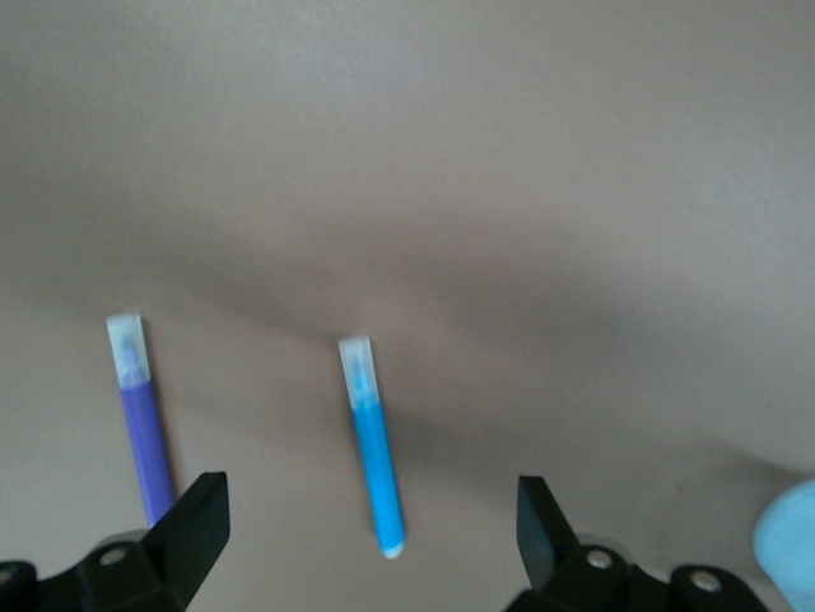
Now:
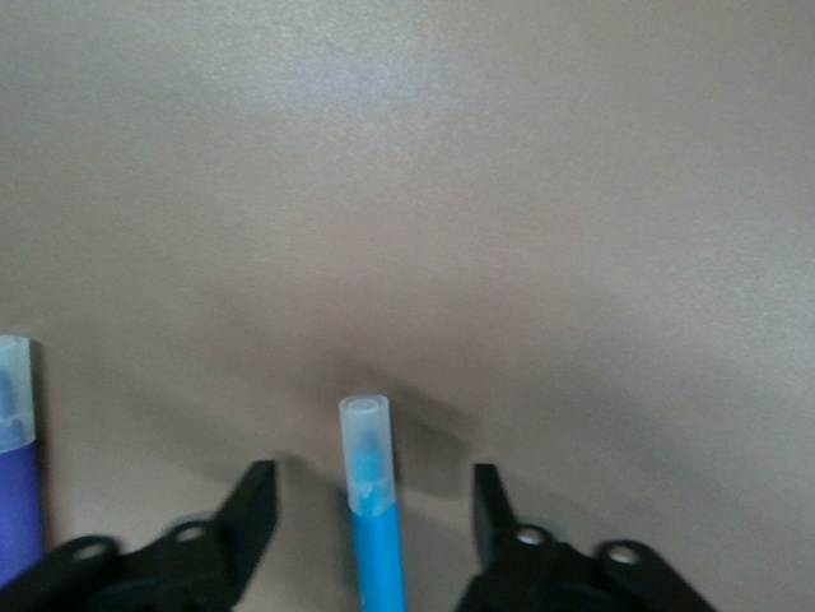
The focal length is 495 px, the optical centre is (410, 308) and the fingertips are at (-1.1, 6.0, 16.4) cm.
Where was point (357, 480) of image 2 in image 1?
[353, 388]
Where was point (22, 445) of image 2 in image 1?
[144, 383]
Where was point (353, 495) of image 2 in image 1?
[352, 398]
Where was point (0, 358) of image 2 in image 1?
[125, 330]
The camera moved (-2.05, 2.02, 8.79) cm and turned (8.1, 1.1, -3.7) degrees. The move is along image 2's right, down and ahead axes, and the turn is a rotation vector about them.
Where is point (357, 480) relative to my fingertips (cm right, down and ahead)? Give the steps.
Same point in image 1: (353, 388)
Lens distortion: small
Corrected for the turn = (353, 388) rotated by (-8.1, -1.1, 3.7) degrees = (334, 458)
Disparity in x = 334 - 357 = -23 px
Pixels from centre = 334 - 410 = -76 px
Depth = (focal length × move right - pixels from centre × move ahead) / disparity = (495 × (-2.05) - (-76) × 8.79) / (-23) = (-1014.75 - (-668.04)) / (-23) = -346.71 / (-23) = 15.1 cm
Right of the camera = (x - centre x) × depth / focal length = (357 - 410) × 15.1 / 495 = -1.6 cm
Down from the camera = (y - centre y) × depth / focal length = (480 - 308) × 15.1 / 495 = 5.2 cm
Offset = (right, down, depth) - fingertips = (-1.6, 5.2, 15.1) - (-1.1, 6.0, 16.4) = (-0.5, -0.8, -1.3) cm
If I closed now, would that point be between the fingertips? yes
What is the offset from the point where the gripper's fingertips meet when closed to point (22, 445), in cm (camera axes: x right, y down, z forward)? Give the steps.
Same point in image 1: (144, 383)
Lens distortion: small
Corrected for the turn = (144, 383) rotated by (-8.1, -1.1, 3.7) degrees = (117, 439)
Disparity in x = 117 - 22 = 95 px
Pixels from centre = 117 - 410 = -293 px
Depth = (focal length × move right - pixels from centre × move ahead) / disparity = (495 × (-2.05) - (-293) × 8.79) / 95 = (-1014.75 - (-2575.47)) / 95 = 1560.72 / 95 = 16.4 cm
Right of the camera ≈ -13.0 cm
Down from the camera ≈ 4.6 cm
Offset = (right, down, depth) - fingertips = (-13.0, 4.6, 16.4) - (-1.1, 6.0, 16.4) = (-11.9, -1.4, 0.0) cm
If I closed now, would that point be between the fingertips? no
